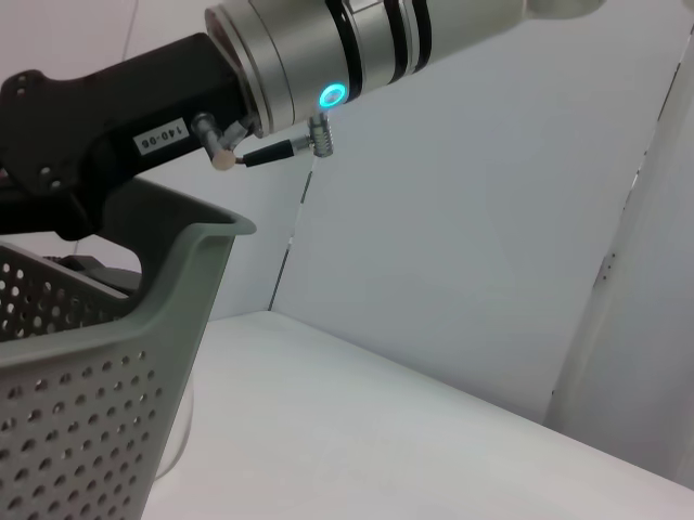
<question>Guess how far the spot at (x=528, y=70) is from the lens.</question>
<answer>31.2 inches</answer>
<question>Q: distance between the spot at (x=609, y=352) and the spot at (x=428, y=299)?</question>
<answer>8.7 inches</answer>
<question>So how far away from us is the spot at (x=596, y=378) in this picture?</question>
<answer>31.2 inches</answer>
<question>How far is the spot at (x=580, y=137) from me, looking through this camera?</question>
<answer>30.6 inches</answer>
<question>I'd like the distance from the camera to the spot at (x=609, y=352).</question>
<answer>30.9 inches</answer>
